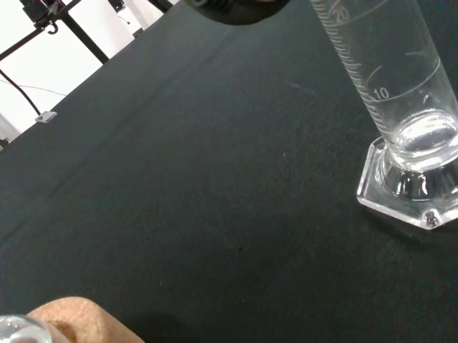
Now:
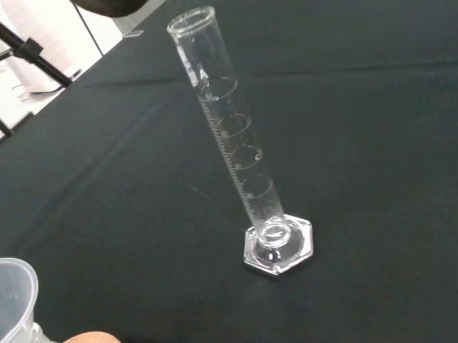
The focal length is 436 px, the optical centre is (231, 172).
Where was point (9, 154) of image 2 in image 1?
[94, 82]
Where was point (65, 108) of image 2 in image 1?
[159, 28]
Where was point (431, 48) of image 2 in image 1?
out of view
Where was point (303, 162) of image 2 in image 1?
out of view
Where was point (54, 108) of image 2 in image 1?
[148, 32]
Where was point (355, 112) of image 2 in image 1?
out of view
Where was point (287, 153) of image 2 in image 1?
out of view
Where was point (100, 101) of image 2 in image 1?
[196, 13]
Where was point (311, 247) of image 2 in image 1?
out of view
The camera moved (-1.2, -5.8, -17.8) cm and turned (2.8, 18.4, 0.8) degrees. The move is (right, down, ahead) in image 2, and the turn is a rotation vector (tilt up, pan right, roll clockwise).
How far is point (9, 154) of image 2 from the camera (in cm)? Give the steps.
Same point in image 1: (94, 82)
Lens distortion: small
Without the rotation = (94, 82) rotated by (-2.8, -18.4, -0.8) degrees = (-83, 94)
Shift in x = -83 - 9 = -92 px
Pixels from centre = -83 - 231 = -314 px
Depth = (focal length · move right - pixels from centre · move ahead) / shift = (436 · (-1.2) - (-314) · (-17.8)) / (-92) = (-523.2 - 5589.2) / (-92) = -6112.4 / (-92) = 66.4 cm
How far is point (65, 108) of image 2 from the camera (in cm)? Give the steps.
Same point in image 1: (159, 28)
Lens distortion: small
Without the rotation = (159, 28) rotated by (-2.8, -18.4, -0.8) degrees = (2, 39)
Shift in y = 39 - 108 = -69 px
Pixels from centre = 39 - 172 = -133 px
Depth = (focal length · move down - pixels from centre · move ahead) / shift = (436 · (-5.8) - (-133) · (-17.8)) / (-69) = (-2528.8 - 2367.4) / (-69) = -4896.2 / (-69) = 71.0 cm
